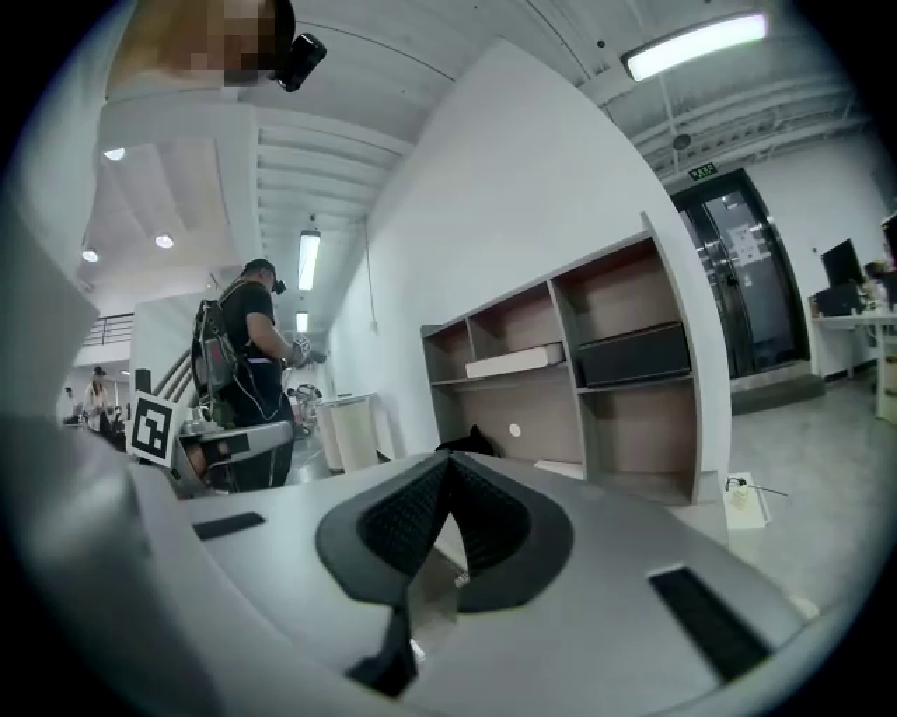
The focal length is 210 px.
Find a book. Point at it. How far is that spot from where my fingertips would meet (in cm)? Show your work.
Where the fingertips would meet: at (438, 451), depth: about 10.7 cm
Book: at (515, 360), depth: about 51.5 cm
Forward = object depth - fingertip depth = 51.5 - 10.7 = 40.8 cm
Right of the fingertips: about 16.4 cm
Down from the fingertips: about -3.3 cm
Distance = sqrt(forward^2 + right^2 + down^2) = sqrt(40.8^2 + 16.4^2 + (-3.3)^2) = 44.1 cm
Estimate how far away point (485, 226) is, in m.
0.80
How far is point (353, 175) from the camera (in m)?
1.55
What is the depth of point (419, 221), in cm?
119.2
